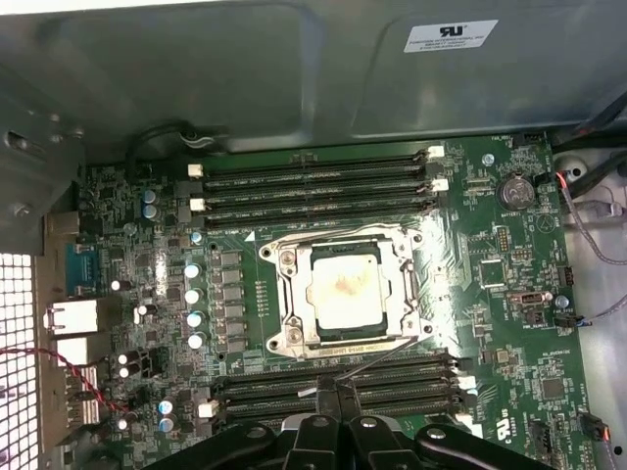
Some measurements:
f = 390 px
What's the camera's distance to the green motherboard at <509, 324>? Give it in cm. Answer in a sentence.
The camera sees the green motherboard at <509, 324> at a depth of 24.1 cm.
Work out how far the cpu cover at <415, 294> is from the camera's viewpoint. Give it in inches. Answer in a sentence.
Along the camera's viewing axis, the cpu cover at <415, 294> is 9.3 in out.
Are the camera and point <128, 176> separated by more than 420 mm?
no
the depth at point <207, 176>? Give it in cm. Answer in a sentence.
Point <207, 176> has a depth from the camera of 23.5 cm.
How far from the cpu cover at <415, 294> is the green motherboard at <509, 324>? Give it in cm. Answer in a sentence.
The green motherboard at <509, 324> and the cpu cover at <415, 294> are 6.4 cm apart.
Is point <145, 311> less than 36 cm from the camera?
yes
